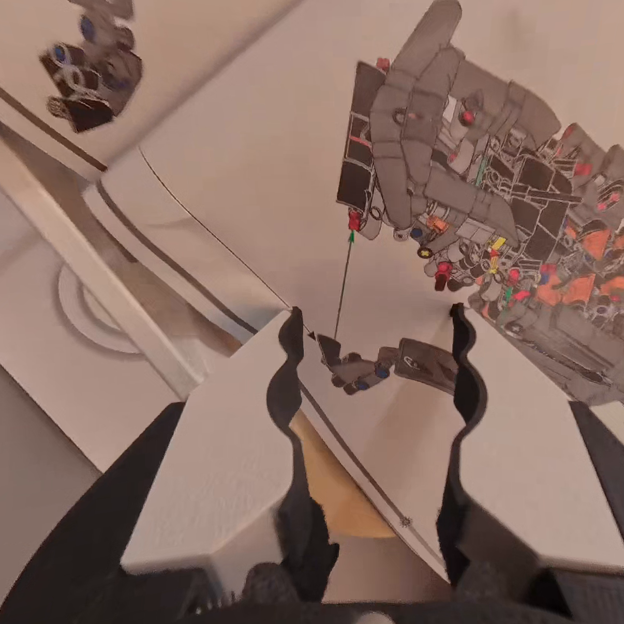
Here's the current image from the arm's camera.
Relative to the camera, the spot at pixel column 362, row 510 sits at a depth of seventeen centimetres.
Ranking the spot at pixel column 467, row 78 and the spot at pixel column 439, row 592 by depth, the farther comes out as the spot at pixel column 439, row 592.
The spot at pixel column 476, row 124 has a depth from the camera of twelve centimetres.
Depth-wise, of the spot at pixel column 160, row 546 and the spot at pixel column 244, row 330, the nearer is the spot at pixel column 160, row 546.
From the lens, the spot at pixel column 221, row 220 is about thirteen centimetres away.
